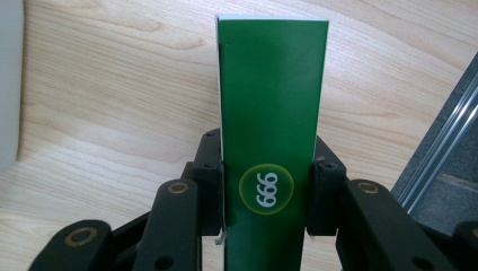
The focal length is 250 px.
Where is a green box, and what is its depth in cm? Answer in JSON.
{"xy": [271, 46], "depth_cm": 6.9}
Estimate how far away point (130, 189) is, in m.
0.229
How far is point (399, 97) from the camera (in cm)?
20.8
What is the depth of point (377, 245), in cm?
5.4
